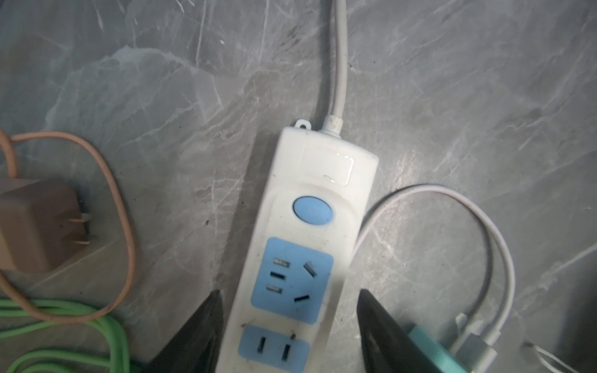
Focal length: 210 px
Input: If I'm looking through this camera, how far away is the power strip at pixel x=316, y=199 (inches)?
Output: Approximately 4.1 in
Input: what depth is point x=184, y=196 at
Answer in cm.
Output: Approximately 13.1 cm
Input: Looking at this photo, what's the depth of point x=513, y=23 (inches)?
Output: Approximately 5.1 in
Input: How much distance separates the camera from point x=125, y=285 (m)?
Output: Approximately 0.122 m
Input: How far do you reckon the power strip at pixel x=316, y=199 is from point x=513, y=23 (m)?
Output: Approximately 0.164 m
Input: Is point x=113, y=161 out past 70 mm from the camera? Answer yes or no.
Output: Yes
